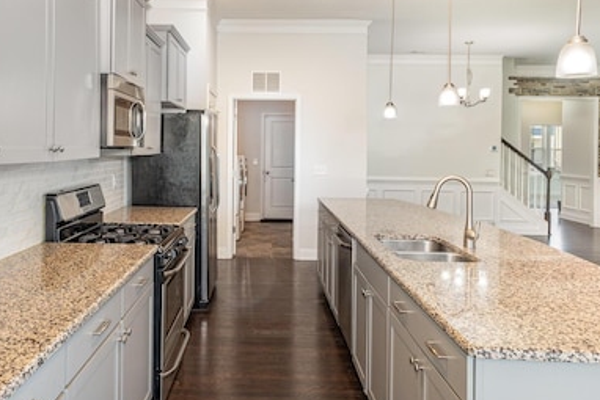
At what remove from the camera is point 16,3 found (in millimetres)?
1680

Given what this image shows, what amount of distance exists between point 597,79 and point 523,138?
9.33 feet

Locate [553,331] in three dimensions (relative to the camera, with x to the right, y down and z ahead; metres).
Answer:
(0.72, 0.37, 1.60)

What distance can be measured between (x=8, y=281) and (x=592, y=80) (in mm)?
10237

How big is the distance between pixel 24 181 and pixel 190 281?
1.75m

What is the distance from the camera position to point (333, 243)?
4.13m

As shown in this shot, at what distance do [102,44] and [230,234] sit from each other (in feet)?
13.1

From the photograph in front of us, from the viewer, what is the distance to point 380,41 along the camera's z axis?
7.16 metres

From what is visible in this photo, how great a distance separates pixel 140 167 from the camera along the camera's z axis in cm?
425

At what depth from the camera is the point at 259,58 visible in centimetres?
608

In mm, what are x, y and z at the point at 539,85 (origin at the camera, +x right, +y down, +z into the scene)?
(4131, -2029, 9300)

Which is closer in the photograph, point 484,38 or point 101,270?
point 101,270

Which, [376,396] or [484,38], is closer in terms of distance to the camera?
[376,396]

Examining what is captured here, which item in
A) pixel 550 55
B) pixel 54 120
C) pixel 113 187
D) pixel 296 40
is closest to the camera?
pixel 54 120

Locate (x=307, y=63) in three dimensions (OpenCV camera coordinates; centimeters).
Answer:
(7, -166, 614)

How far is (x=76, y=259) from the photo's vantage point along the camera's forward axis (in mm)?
2261

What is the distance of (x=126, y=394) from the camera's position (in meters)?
2.14

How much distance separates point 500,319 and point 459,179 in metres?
1.34

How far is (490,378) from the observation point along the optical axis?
4.95ft

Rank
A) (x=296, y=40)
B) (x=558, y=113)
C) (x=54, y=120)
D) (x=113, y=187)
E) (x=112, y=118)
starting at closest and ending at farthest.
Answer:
(x=54, y=120) < (x=112, y=118) < (x=113, y=187) < (x=296, y=40) < (x=558, y=113)

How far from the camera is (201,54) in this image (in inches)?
195

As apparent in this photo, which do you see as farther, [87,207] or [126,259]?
[87,207]

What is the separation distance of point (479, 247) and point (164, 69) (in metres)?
2.67
